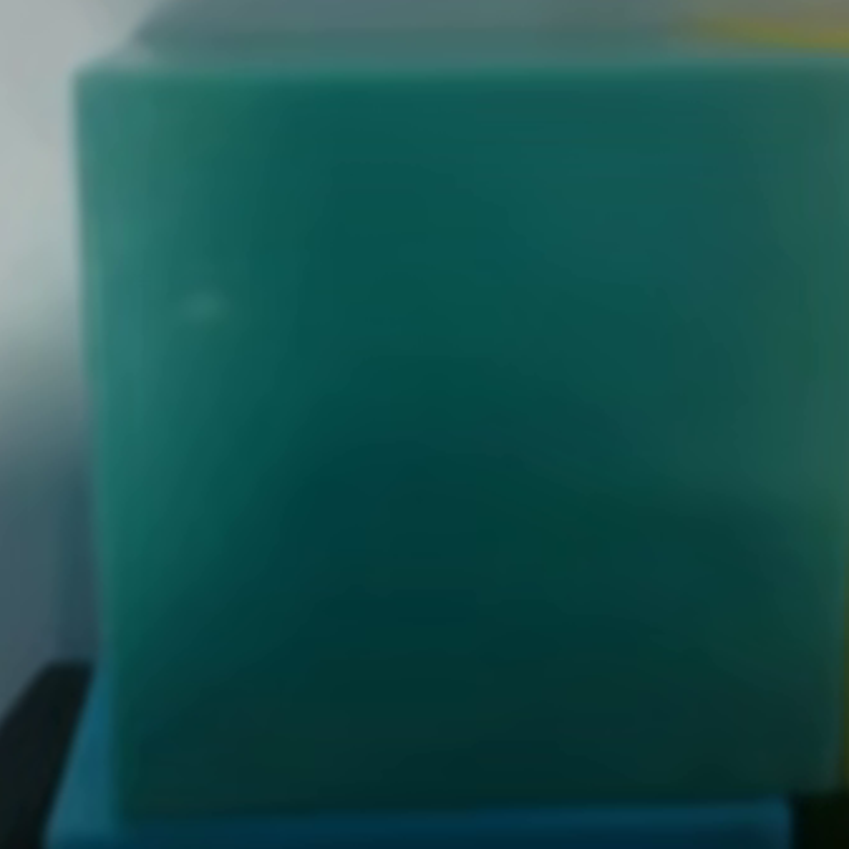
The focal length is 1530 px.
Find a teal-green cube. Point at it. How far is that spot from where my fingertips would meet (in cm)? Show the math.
Where the fingertips would meet: pixel (352, 724), depth ≈ 12.0 cm
Teal-green cube: pixel (479, 346), depth ≈ 7.9 cm
Ahead = object depth − fingertip depth = 7.9 − 12.0 = -4.1 cm
Right of the fingertips ≈ 0.6 cm
Down from the fingertips ≈ -3.0 cm
Straight-line distance = √(ahead² + right² + down²) = √((-4.1)² + 0.6² + (-3.0)²) = 5.1 cm
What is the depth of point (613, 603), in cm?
8.3
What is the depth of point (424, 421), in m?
0.079
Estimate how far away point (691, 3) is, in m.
0.111
